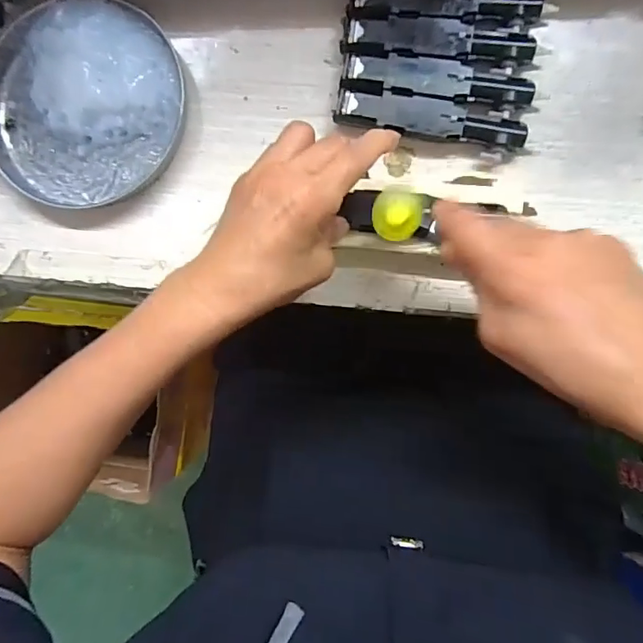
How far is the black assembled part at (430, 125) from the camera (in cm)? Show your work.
Edge pixels: (335, 102), (526, 137)
True size ≈ 12.5 cm
Size in the image = √((526 − 335)² + (137 − 102)²) = 194 px
Focal length ≈ 510 px
Depth = focal length × true size / size in the image = 510 × 12.5 / 194 = 32.9 cm
